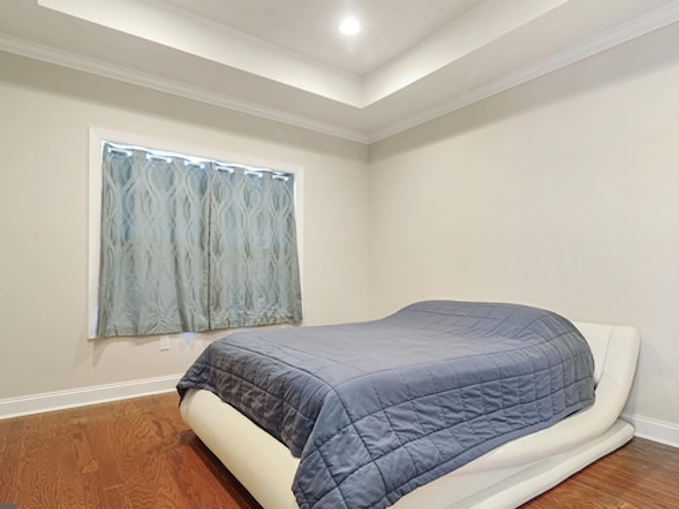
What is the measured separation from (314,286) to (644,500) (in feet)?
10.0

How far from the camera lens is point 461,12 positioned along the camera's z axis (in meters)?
2.82

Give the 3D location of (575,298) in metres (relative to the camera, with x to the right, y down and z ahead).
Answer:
(1.65, 0.30, 2.73)

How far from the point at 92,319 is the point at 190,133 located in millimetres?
1697

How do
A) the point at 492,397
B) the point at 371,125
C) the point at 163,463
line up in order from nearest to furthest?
1. the point at 492,397
2. the point at 163,463
3. the point at 371,125

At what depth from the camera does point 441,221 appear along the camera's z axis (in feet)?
12.3

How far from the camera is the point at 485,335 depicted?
238 centimetres

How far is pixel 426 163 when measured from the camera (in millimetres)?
3931

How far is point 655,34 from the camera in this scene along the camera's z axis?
2.35 m

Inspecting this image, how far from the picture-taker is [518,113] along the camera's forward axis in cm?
312

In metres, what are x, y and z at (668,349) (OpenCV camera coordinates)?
(1.93, 0.56, 2.28)

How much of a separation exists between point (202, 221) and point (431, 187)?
2.16 meters

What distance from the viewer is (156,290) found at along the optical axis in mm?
3321

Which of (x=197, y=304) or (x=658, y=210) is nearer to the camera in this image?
(x=658, y=210)

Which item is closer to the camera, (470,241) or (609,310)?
(609,310)

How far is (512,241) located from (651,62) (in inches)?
56.3

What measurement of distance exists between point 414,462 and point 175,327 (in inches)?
102

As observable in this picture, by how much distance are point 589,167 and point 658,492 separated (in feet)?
6.31

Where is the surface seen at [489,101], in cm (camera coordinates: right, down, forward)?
(128, -130, 333)

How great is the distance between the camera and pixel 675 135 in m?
2.28

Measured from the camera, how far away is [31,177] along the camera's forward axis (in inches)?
114

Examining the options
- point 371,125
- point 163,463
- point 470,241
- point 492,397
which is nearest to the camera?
point 492,397
